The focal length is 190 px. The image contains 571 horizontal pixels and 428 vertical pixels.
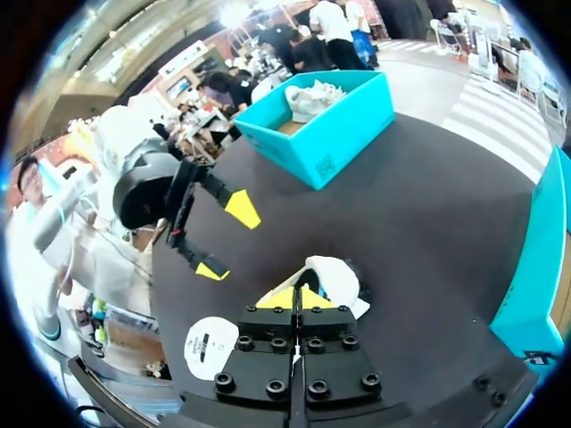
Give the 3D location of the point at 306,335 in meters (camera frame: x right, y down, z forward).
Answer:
(0.004, 0.051, 0.071)

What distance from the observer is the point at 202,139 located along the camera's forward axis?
2.257 m

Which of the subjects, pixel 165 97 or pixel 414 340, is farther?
pixel 165 97

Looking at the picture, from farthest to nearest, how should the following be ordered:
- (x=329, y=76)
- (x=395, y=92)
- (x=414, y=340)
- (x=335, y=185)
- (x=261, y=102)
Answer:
1. (x=395, y=92)
2. (x=261, y=102)
3. (x=329, y=76)
4. (x=335, y=185)
5. (x=414, y=340)

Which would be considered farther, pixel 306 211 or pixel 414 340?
pixel 306 211

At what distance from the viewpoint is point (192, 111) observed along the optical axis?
2.123 m

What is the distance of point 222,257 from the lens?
423 mm

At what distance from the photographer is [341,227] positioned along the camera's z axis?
1.065ft

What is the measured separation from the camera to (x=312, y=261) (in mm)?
191

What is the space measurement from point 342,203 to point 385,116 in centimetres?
25.9

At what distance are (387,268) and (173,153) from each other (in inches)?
55.30

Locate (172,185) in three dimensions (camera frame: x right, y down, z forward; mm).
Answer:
(-145, -39, 180)

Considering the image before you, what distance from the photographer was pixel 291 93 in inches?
19.72

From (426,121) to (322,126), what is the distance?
30.1 cm

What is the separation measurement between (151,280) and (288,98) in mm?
1131

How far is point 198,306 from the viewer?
37.9cm

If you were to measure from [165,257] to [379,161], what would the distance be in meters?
0.753

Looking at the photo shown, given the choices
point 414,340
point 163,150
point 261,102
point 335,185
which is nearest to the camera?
point 414,340

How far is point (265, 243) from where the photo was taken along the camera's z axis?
1.255ft

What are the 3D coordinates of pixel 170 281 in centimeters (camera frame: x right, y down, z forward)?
(-41.2, 20.1, 48.4)

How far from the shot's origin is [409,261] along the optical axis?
0.240m

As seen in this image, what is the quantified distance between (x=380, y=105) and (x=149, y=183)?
456 mm

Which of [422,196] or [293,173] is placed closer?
[422,196]
